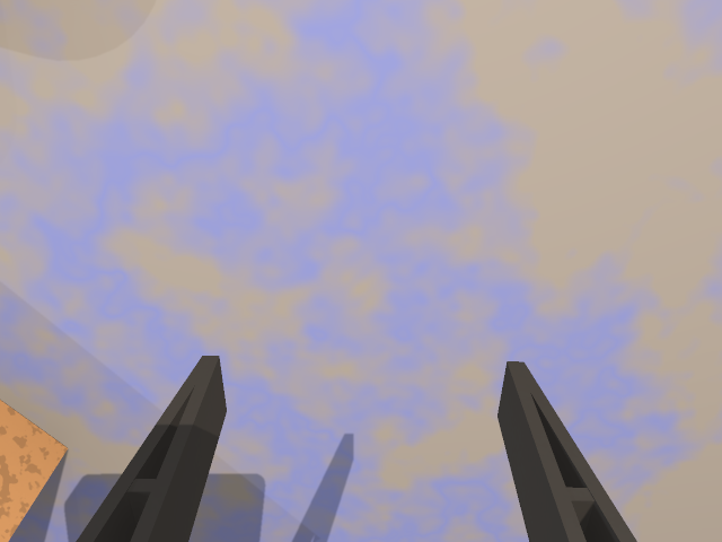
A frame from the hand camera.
The estimated depth of the surface at x=98, y=90 from the camera is 16.0 cm.
The camera is separated from the surface at x=226, y=344 by 20.1 cm.
Given the surface at x=93, y=499 and the surface at x=531, y=113, the farther one from the lens is the surface at x=93, y=499.
From where the picture was taken, the surface at x=313, y=123 is about 16.2 cm away.
Looking through the camera, the surface at x=138, y=0 is about 14.8 cm away.
